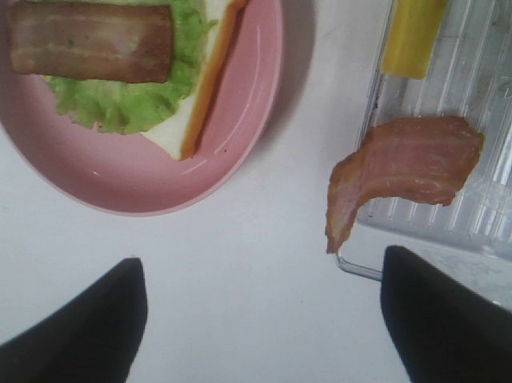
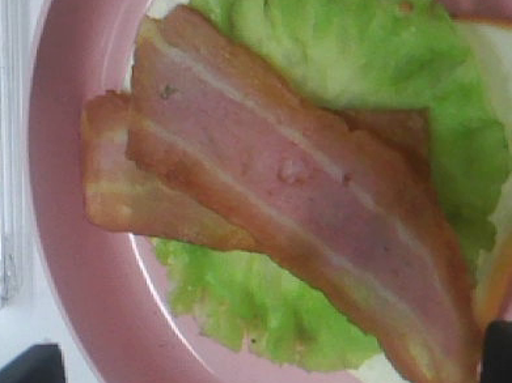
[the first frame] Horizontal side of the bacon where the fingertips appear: right
